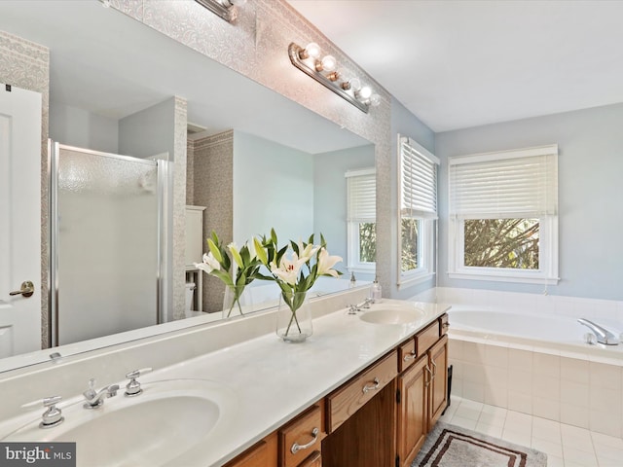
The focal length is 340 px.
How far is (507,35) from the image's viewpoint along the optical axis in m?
1.98

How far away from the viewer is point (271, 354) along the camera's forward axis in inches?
50.4

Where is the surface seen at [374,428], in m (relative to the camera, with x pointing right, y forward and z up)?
(0.29, 1.61, -0.91)

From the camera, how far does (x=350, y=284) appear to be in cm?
228

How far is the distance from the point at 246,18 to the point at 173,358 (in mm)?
1449

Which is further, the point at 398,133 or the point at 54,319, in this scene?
the point at 398,133

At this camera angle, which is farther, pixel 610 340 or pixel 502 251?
pixel 502 251

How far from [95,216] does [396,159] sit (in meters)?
2.42

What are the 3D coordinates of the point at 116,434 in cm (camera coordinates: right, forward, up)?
(-47, 83, -49)

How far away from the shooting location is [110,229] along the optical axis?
1074 mm

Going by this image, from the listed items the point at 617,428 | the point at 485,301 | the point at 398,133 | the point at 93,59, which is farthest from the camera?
the point at 485,301

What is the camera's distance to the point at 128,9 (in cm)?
110

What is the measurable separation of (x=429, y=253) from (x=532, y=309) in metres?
1.08

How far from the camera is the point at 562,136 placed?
3215 millimetres

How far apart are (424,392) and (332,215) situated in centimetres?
112

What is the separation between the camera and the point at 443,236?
3826 millimetres

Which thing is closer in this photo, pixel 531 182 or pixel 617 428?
pixel 617 428

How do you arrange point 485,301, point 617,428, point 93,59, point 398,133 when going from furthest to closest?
point 485,301
point 398,133
point 617,428
point 93,59

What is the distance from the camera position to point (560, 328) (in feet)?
10.0

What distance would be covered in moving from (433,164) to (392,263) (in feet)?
4.75

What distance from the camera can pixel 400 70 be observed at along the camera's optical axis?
243cm

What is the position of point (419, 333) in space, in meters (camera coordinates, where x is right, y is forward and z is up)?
(0.55, 1.76, -0.51)

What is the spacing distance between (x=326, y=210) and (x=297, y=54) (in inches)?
33.8
